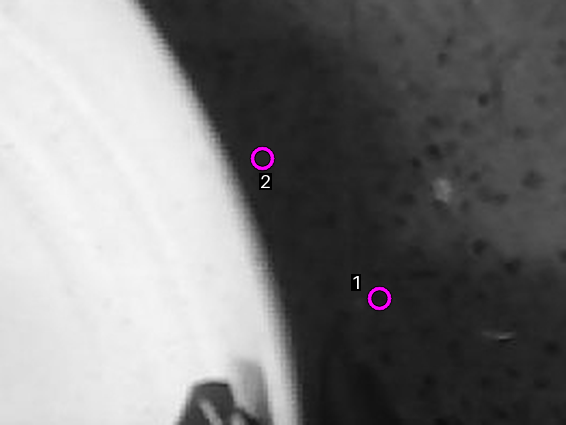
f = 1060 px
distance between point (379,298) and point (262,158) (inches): 1
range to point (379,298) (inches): 6
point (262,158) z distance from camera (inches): 6
